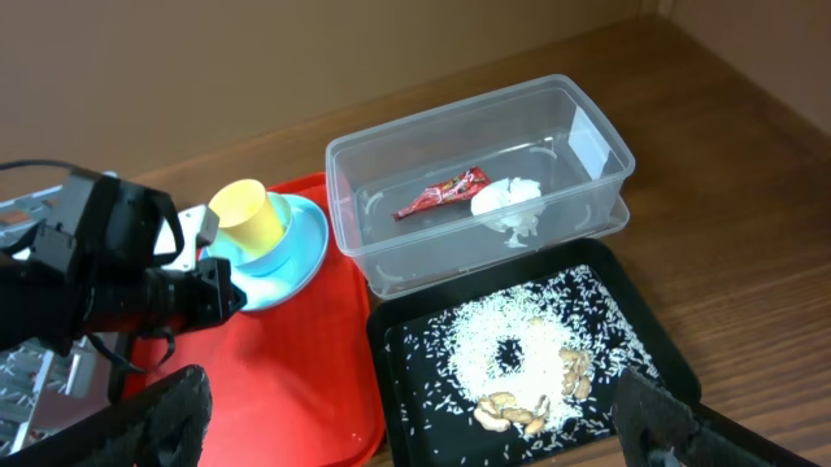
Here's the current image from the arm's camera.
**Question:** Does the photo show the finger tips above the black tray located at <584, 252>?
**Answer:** no

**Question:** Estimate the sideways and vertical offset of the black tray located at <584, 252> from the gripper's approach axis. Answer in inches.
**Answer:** right 7.4 inches, down 5.5 inches

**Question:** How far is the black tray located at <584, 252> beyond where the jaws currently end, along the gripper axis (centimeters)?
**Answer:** 34.3 centimeters

